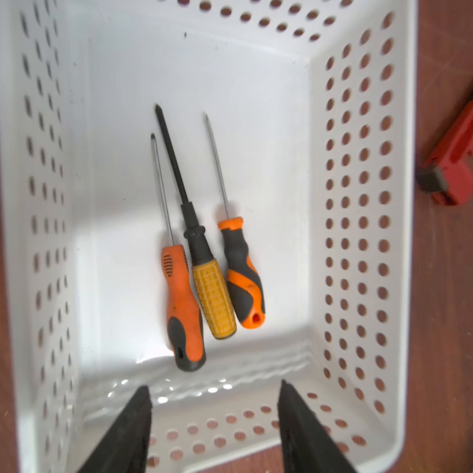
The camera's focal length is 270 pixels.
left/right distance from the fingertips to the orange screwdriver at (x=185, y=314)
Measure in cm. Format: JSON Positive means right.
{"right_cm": -2.1}
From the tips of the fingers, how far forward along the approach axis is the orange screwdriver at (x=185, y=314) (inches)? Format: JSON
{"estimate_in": 3.2}
